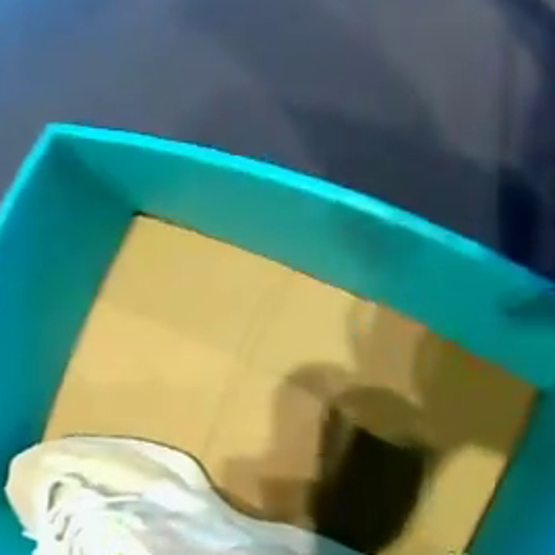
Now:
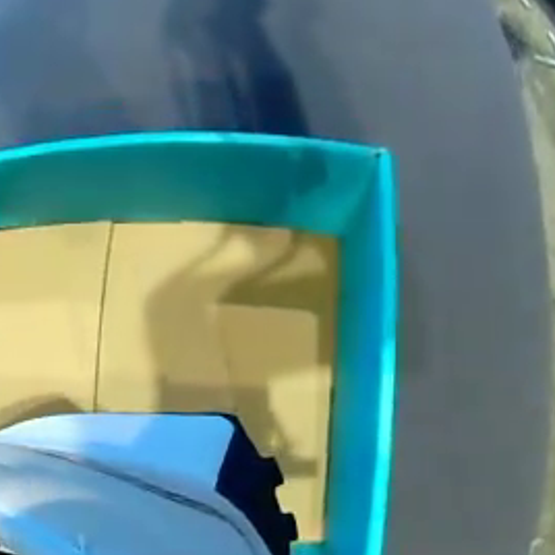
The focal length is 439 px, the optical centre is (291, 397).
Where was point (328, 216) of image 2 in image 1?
[542, 368]
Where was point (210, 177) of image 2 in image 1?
[428, 275]
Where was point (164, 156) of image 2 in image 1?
[384, 233]
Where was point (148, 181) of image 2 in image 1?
[347, 245]
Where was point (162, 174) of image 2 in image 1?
[369, 248]
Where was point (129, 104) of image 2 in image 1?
[342, 120]
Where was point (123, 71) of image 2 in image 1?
[344, 77]
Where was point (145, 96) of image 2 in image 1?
[364, 118]
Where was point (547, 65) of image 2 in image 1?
out of view
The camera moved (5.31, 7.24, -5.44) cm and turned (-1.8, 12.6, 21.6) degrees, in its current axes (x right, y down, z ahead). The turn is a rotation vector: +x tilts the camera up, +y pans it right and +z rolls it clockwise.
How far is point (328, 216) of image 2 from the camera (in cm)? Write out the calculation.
Match in image 1: (542, 368)
Lens distortion: too large to triangulate
Depth by eye ≈ 34.5 cm
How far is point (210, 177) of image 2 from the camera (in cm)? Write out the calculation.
Match in image 1: (428, 275)
Lens distortion: too large to triangulate
Depth by eye ≈ 28.6 cm
